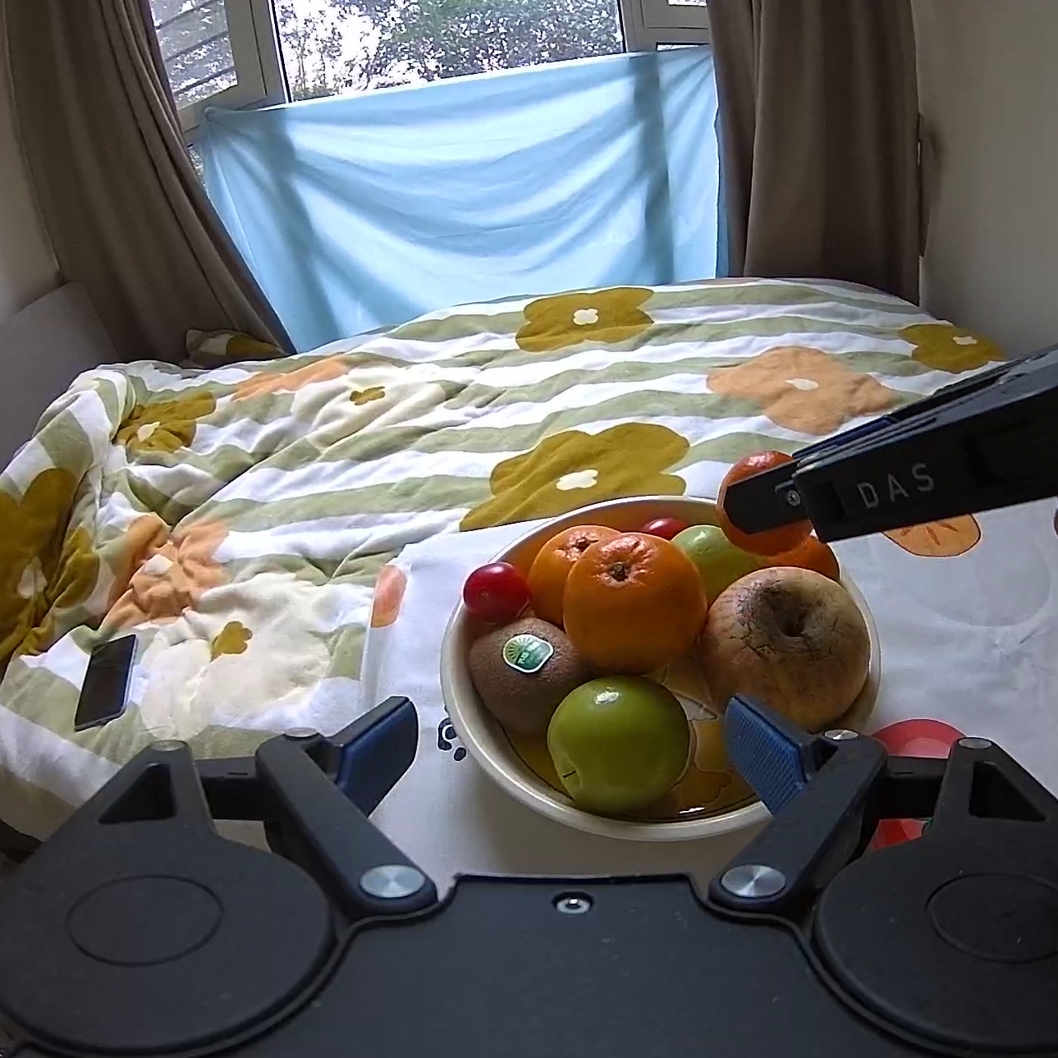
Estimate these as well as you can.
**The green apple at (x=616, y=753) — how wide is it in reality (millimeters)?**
53 millimeters

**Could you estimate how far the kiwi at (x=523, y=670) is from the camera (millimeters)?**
253 millimeters

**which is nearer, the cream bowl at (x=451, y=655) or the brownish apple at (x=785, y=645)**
the brownish apple

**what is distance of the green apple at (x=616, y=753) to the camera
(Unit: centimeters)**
21.2 centimeters

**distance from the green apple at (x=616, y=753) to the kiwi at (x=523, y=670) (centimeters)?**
5.9 centimeters

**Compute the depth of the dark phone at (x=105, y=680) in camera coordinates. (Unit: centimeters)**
56.8 centimeters

